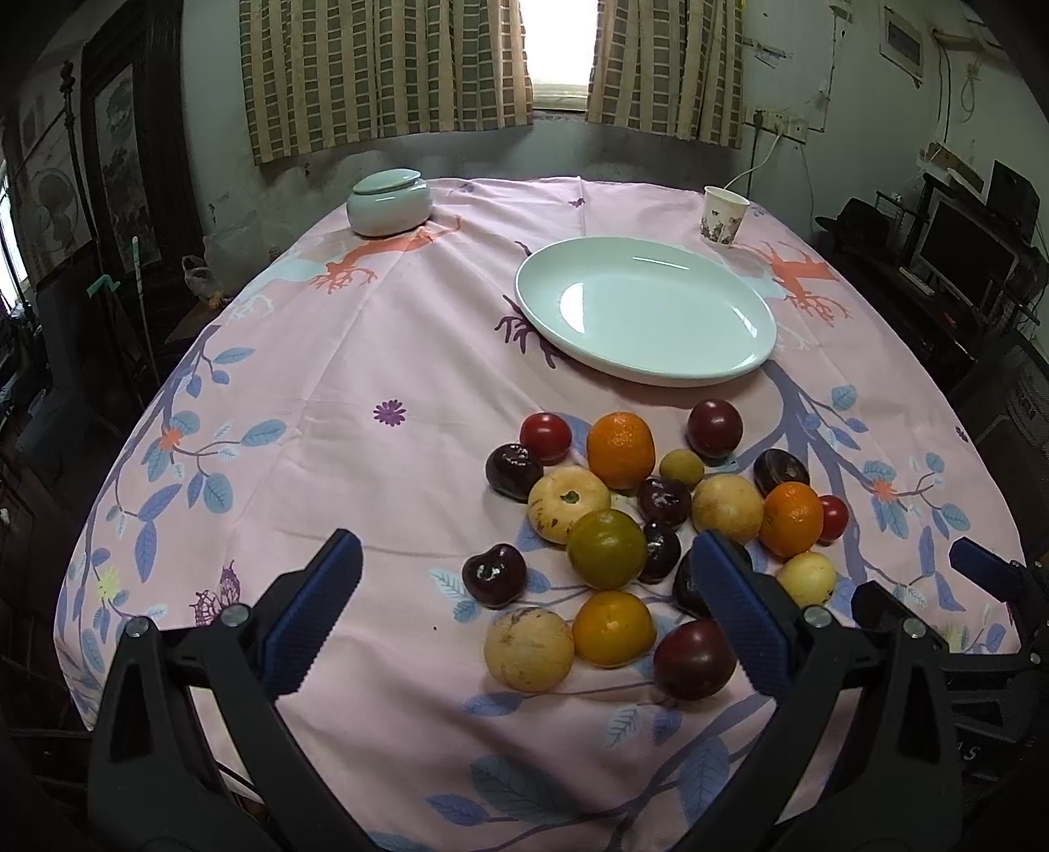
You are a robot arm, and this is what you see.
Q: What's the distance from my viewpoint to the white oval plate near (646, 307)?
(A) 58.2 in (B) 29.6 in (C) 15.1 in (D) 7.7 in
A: C
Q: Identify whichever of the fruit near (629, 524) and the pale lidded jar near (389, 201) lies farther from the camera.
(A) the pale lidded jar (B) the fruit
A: A
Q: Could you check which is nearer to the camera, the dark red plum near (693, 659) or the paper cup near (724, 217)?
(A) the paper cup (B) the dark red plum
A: B
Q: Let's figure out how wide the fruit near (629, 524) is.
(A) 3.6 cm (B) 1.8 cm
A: A
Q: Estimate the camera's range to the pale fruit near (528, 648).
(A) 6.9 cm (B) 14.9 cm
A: B
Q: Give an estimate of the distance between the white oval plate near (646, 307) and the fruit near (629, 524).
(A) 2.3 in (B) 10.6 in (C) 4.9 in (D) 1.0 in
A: B
